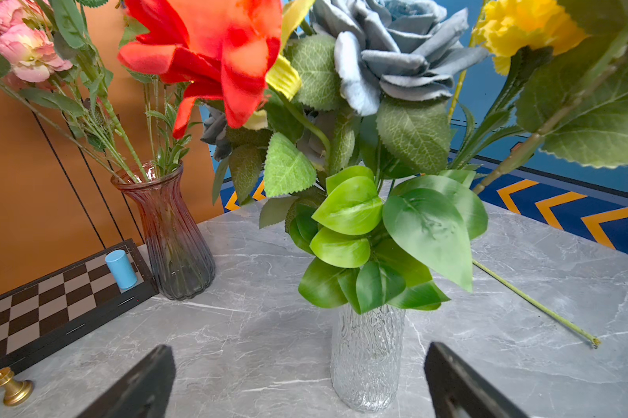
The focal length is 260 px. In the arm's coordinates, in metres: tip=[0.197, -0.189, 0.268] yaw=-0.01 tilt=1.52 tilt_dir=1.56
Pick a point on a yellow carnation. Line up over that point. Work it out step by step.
Yellow carnation: pixel (524, 17)
Where the gripper would land: below the picture
Offset right in the picture: about 0.115 m
Offset up in the picture: about 0.100 m
Picture right, in the arm's axes = (cos(yaw), sin(yaw)) = (cos(-0.01), sin(-0.01)) = (1.000, -0.010)
Picture up, in the arm's axes = (-sin(yaw), cos(yaw)) = (0.010, 1.000)
Move = offset right * picture right + offset up * picture up = 0.115 * (1.000, -0.010) + 0.100 * (0.010, 1.000) = (0.116, 0.099) m
New position = tip + move = (0.197, -0.189) + (0.116, 0.099) = (0.313, -0.090) m
Length of the move = sqrt(0.116^2 + 0.099^2) = 0.153 m
Already lined up (within 0.02 m)? 0.153 >= 0.02, so no
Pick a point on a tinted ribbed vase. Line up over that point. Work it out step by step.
Tinted ribbed vase: pixel (173, 242)
Where the gripper would land: below the picture
Offset right in the picture: about -0.215 m
Offset up in the picture: about 0.288 m
Picture right, in the arm's axes = (cos(yaw), sin(yaw)) = (cos(-0.01), sin(-0.01)) = (1.000, -0.010)
Picture up, in the arm's axes = (-sin(yaw), cos(yaw)) = (0.010, 1.000)
Move = offset right * picture right + offset up * picture up = -0.215 * (1.000, -0.010) + 0.288 * (0.010, 1.000) = (-0.212, 0.290) m
New position = tip + move = (0.197, -0.189) + (-0.212, 0.290) = (-0.015, 0.101) m
Length of the move = sqrt((-0.212)^2 + 0.290^2) = 0.359 m
Already lined up (within 0.02 m)? 0.359 >= 0.02, so no
